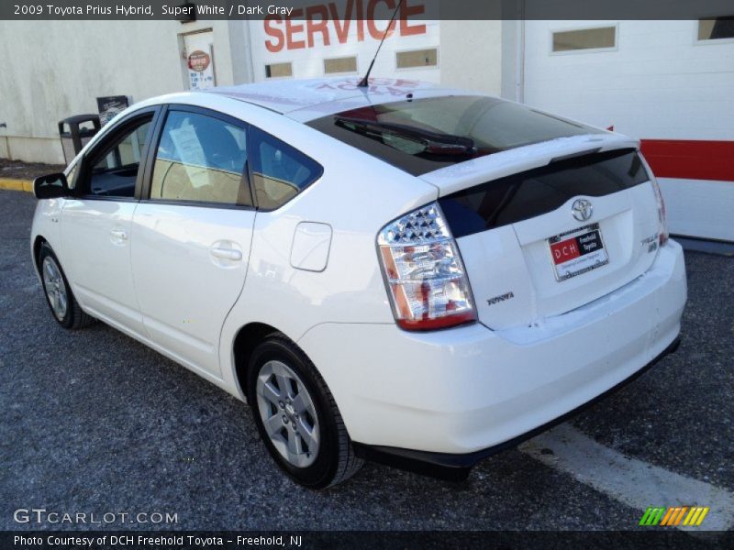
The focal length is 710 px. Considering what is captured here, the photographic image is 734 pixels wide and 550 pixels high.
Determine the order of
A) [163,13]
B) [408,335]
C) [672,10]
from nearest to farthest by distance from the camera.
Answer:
[408,335], [672,10], [163,13]

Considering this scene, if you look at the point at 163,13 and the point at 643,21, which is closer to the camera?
the point at 643,21

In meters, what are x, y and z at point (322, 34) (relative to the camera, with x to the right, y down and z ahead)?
(-0.56, -3.05, 9.02)

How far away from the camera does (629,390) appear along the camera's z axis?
3.57 m

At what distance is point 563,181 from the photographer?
265 centimetres

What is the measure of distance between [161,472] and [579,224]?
2.11m

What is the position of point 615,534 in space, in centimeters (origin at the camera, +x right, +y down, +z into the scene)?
(90, 95, 259)

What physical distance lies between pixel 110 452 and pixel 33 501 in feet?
1.37

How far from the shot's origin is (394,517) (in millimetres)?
2789

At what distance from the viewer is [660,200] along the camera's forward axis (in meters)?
3.08

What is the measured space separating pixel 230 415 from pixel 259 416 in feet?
2.05

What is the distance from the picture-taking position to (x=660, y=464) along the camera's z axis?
2.96 meters

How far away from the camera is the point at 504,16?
689 centimetres

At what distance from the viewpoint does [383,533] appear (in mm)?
2707

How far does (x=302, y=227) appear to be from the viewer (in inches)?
105

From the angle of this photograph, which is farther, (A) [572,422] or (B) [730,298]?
(B) [730,298]

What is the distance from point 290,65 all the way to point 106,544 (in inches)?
309

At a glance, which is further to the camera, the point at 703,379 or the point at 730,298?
the point at 730,298

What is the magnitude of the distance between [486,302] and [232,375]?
1345 mm

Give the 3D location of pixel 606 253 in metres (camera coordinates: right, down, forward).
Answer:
(0.91, -0.08, 2.71)

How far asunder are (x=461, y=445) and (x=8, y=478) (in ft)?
7.14

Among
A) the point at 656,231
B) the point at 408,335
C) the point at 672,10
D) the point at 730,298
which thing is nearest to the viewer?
the point at 408,335

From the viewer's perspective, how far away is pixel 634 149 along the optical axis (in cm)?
303
